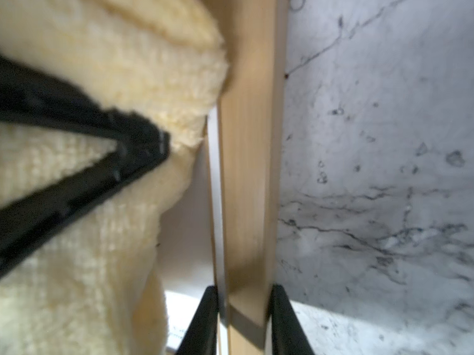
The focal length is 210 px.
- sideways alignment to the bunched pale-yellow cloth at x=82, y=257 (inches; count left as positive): 1.7
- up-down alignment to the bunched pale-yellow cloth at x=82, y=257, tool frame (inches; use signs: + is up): 1.9
